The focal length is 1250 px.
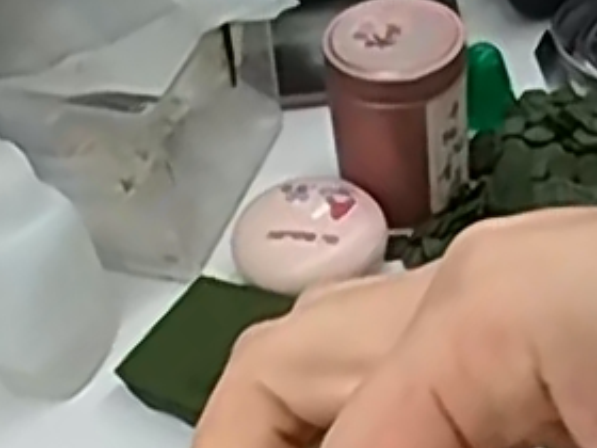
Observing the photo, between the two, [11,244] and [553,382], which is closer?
[553,382]

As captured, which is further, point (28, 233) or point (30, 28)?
point (30, 28)

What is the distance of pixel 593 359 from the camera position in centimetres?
15.7

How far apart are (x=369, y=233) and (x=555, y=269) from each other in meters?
0.243

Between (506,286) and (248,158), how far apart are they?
301mm

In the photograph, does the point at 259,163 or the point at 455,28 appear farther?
the point at 259,163

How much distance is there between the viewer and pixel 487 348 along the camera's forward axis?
162 mm

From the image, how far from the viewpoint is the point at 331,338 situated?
0.195m

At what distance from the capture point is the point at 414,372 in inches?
6.58

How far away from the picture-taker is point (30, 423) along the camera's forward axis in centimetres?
38.0

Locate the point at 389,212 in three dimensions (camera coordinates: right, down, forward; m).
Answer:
(0.030, -0.004, 0.421)

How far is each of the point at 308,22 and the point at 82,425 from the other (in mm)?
206

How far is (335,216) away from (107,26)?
0.122 meters

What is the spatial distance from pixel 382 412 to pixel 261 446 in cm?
3.5

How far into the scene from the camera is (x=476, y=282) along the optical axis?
0.166 metres

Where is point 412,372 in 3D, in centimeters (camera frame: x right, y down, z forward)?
(1.5, 2.0, 16.8)

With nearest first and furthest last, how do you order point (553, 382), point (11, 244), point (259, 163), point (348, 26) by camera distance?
point (553, 382) → point (11, 244) → point (348, 26) → point (259, 163)

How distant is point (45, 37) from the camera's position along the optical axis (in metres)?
0.466

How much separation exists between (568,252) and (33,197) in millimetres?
227

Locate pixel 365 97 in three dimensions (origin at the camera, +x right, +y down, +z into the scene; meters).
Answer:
(0.021, -0.040, 0.393)

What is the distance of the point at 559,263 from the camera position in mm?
160

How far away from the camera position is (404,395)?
168 millimetres

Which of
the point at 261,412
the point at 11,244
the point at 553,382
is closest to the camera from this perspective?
the point at 553,382
